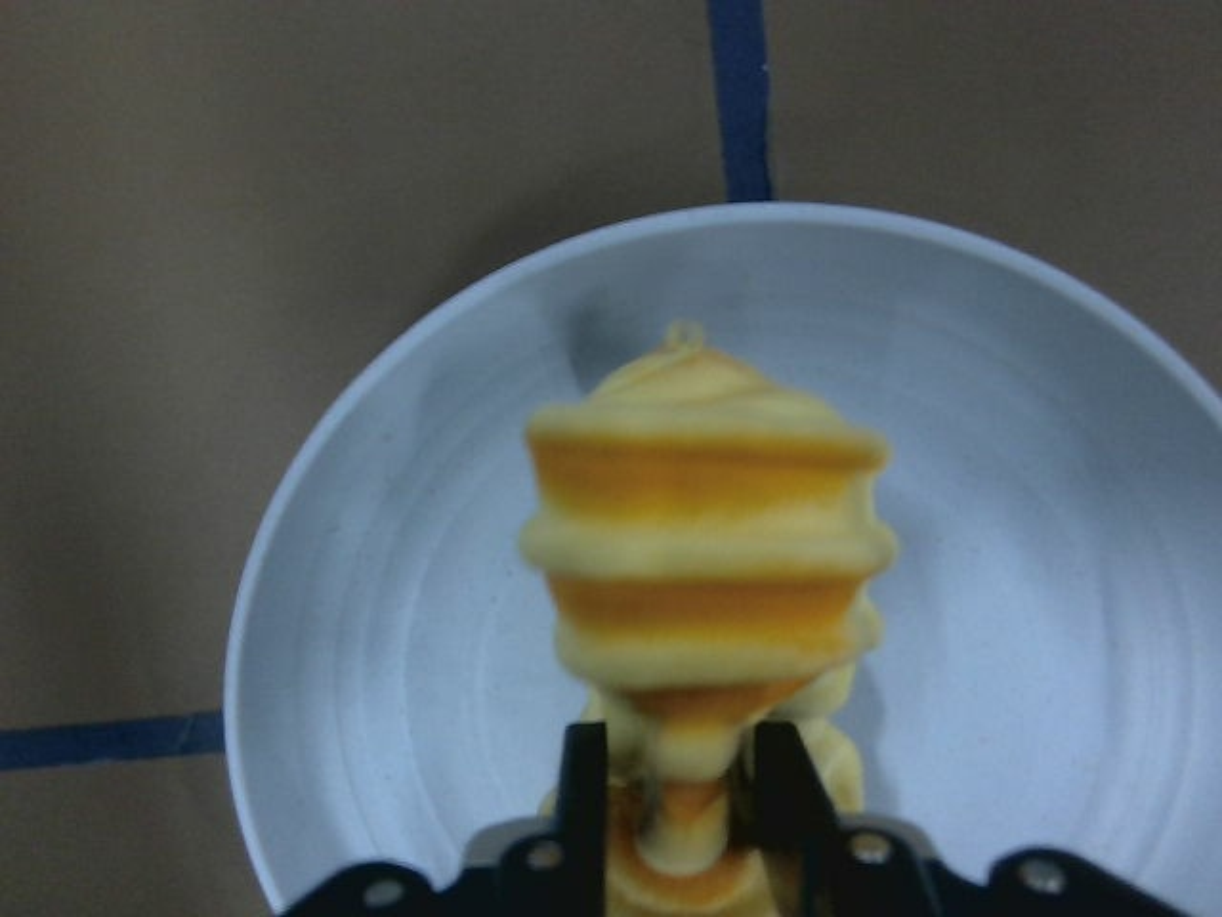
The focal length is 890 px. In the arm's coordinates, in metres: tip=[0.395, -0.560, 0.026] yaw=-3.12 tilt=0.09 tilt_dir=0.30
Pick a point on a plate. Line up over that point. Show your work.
Plate: pixel (1037, 692)
Spot straight below the gripper: (680, 778)
Error right in the picture ~ 0.073 m
Error up in the picture ~ 0.003 m
Picture right, in the arm's axes = (cos(yaw), sin(yaw)) = (cos(-3.12), sin(-3.12)) = (-1.000, -0.022)
Picture up, in the arm's axes = (-sin(yaw), cos(yaw)) = (0.022, -1.000)
Move = error right * picture right + error up * picture up = 0.073 * (-1.000, -0.022) + 0.003 * (0.022, -1.000) = (-0.073, -0.005) m
Goal = tip + move = (0.395, -0.560) + (-0.073, -0.005) = (0.322, -0.565) m
Distance to move = sqrt((-0.073)**2 + (-0.005)**2) = 0.073 m
Lined up to begin with (within 0.02 m)? 0.073 >= 0.02, so no
